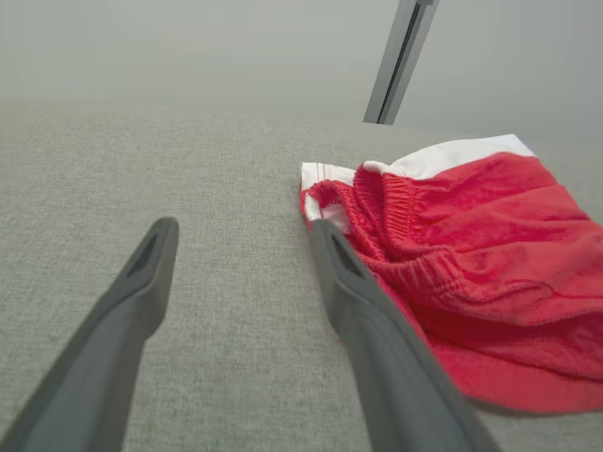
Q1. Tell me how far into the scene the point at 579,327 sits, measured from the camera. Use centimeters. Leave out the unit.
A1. 16.4

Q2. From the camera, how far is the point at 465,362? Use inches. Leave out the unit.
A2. 6.6

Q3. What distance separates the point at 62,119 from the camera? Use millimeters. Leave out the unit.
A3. 321

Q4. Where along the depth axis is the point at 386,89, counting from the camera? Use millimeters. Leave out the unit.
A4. 703

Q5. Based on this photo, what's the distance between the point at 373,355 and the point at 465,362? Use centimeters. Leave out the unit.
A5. 11.7

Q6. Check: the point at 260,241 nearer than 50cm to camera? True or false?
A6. True

